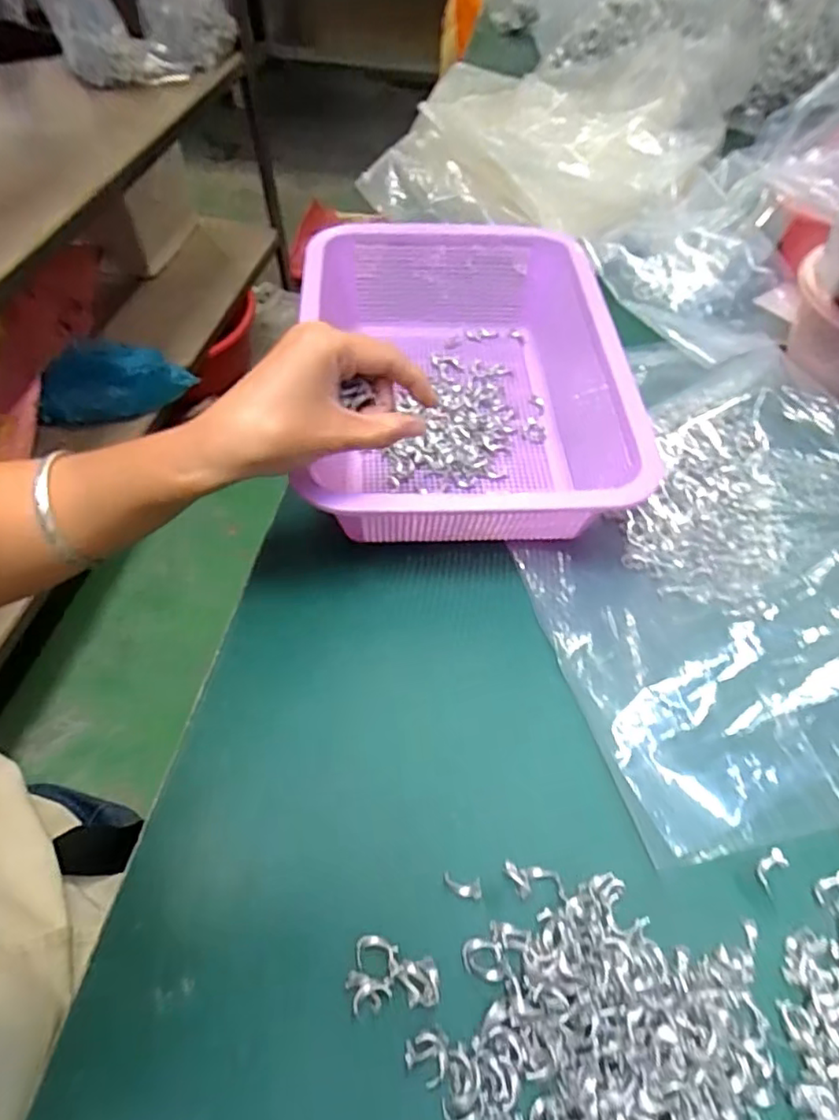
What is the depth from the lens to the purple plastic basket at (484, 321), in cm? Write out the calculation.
Edges: (295, 474), (663, 471)
True size parallel to the image plane ≈ 26.8 cm
Apparent size = √((663 − 295)² + (474 − 471)²) = 368 px
Focal length ≈ 610 px
Distance = focal length × true size ÷ apparent size = 610 × 26.8 ÷ 368 = 44.4 cm
